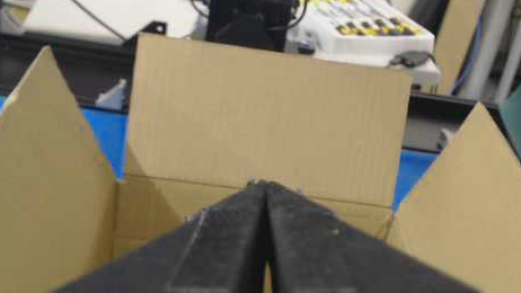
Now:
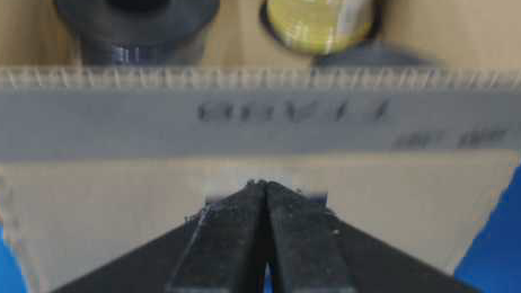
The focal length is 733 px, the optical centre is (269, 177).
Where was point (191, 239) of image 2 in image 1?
on the gripper
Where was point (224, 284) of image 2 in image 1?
on the gripper
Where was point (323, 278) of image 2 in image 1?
on the gripper
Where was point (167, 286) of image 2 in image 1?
on the gripper
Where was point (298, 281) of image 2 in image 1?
on the gripper
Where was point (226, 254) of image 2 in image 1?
on the gripper
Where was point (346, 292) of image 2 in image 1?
on the gripper
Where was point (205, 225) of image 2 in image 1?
on the gripper
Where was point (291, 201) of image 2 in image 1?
on the gripper
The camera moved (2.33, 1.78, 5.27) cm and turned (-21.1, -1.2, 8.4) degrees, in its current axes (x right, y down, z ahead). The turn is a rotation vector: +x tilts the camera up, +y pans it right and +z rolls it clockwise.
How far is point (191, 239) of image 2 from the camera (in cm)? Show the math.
Same point in image 1: it moves with the camera, so can't triangulate
Estimated depth ≈ 12.0 cm
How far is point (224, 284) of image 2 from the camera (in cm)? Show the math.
Same point in image 1: it moves with the camera, so can't triangulate
Estimated depth ≈ 9.7 cm
